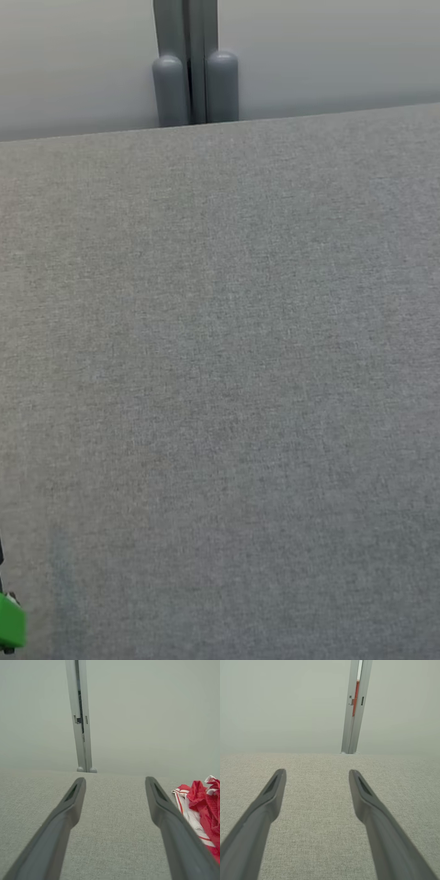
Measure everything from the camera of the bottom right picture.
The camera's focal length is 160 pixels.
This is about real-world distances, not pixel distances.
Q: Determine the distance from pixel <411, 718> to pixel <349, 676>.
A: Approximately 34.3 centimetres
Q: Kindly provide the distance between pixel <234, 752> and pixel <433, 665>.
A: Approximately 95.4 centimetres
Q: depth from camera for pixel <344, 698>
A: Approximately 67.1 centimetres
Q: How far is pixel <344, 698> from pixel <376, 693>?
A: Approximately 13.8 centimetres
